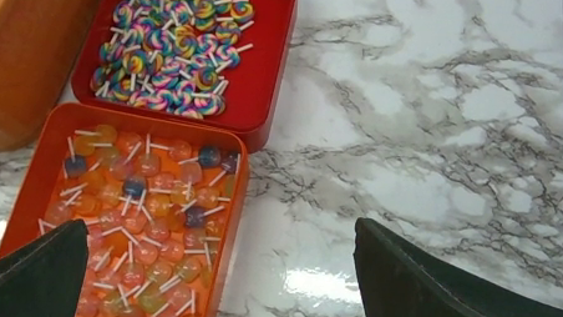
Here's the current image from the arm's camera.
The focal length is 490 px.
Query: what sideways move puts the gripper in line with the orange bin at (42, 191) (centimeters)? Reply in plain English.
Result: 17.4 cm to the left, more or less.
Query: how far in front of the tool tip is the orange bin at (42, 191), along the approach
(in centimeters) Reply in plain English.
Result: 19.3 cm in the pointing direction.
